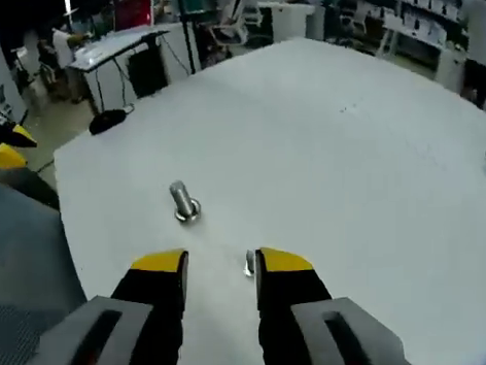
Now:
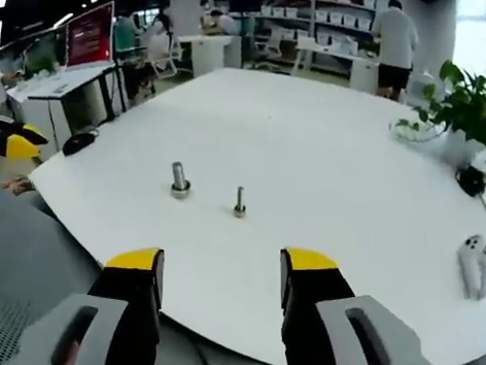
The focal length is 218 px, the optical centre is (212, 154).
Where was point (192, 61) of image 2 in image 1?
[272, 27]
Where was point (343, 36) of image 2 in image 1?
[431, 21]
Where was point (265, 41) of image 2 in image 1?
[350, 15]
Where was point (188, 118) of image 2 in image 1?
[240, 99]
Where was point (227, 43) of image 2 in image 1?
[309, 13]
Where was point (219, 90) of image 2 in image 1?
[289, 65]
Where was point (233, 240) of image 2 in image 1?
[223, 310]
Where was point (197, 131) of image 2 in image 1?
[243, 121]
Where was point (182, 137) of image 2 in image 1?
[222, 128]
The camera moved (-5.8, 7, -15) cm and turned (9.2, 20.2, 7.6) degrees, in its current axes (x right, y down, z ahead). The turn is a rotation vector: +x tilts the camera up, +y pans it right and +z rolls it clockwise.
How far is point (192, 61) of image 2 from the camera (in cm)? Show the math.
In image 1: (272, 27)
Lens distortion: too large to triangulate
Depth ≈ 357.0 cm
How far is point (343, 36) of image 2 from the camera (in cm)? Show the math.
In image 1: (431, 21)
Lens distortion: too large to triangulate
Depth ≈ 365.1 cm
